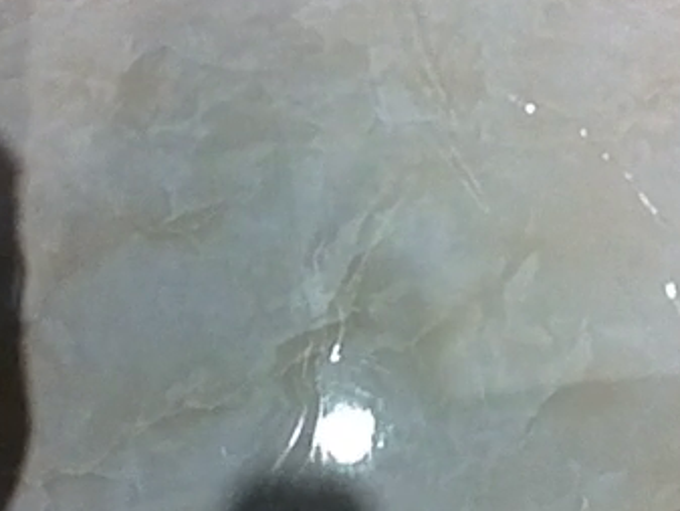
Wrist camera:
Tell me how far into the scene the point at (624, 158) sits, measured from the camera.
20.4 cm

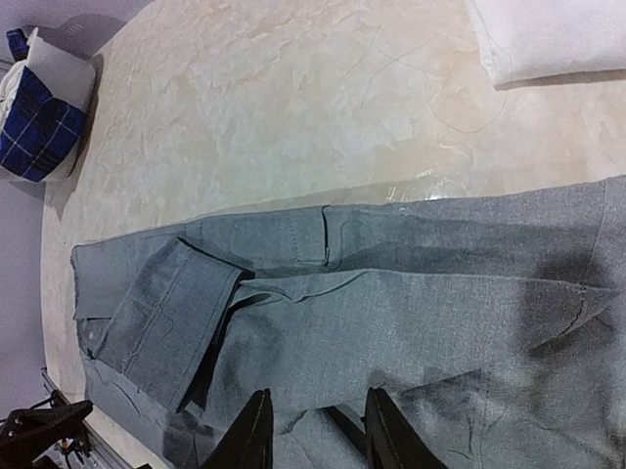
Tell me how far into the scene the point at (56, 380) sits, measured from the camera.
52.2 cm

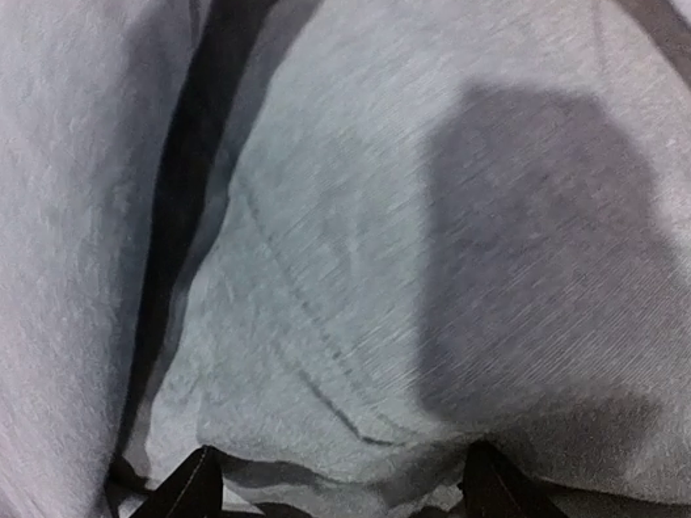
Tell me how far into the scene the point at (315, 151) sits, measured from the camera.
9.7 cm

